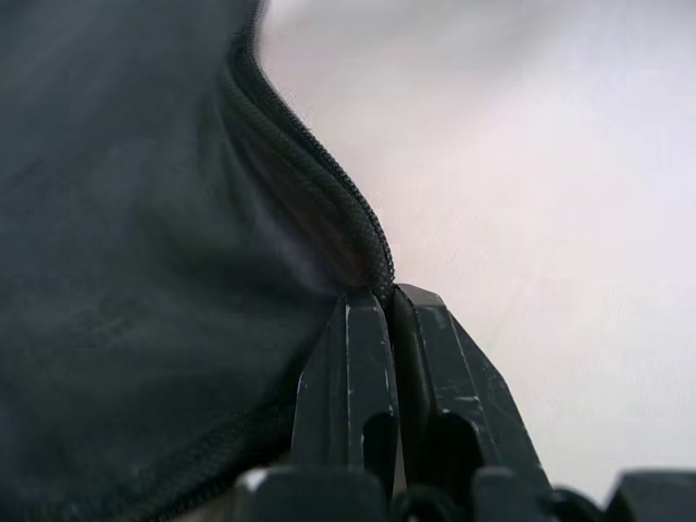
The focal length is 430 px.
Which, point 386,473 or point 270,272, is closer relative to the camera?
point 386,473

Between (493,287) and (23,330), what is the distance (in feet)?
0.412

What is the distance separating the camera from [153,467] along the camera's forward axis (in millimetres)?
87

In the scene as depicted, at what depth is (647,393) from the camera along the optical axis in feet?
0.309

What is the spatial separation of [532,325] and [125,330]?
10.3cm

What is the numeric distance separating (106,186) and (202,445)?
0.100 meters

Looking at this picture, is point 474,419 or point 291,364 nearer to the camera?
point 474,419

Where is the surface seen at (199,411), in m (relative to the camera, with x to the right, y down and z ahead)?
(-0.031, 0.032, 0.093)

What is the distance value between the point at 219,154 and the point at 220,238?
0.105 ft

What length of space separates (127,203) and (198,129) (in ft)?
0.112

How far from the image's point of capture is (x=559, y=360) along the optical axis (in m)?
0.100

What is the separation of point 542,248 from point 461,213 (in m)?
0.023

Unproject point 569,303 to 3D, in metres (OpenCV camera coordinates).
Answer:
(0.056, 0.010, 0.107)

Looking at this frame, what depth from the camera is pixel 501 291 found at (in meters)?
0.109

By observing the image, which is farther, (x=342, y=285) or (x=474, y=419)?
(x=342, y=285)

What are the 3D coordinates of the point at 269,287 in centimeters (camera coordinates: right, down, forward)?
(-1.9, 0.6, 10.9)

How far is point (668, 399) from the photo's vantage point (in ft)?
0.306

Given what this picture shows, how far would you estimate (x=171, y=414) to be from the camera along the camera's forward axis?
0.310 ft

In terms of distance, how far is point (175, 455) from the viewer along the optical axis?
8.8 centimetres

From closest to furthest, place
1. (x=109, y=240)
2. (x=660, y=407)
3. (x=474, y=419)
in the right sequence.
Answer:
(x=474, y=419)
(x=660, y=407)
(x=109, y=240)

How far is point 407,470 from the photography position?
66 millimetres

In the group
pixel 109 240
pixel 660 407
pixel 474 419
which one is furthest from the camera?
pixel 109 240

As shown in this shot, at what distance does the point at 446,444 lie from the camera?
0.203 feet
